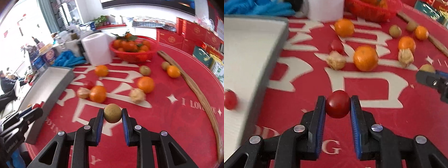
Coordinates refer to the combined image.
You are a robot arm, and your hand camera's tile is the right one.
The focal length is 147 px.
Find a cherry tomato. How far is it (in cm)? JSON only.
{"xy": [338, 107], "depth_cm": 10.3}
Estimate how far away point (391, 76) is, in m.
0.227
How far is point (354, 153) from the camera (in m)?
0.140
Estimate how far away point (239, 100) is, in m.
0.154
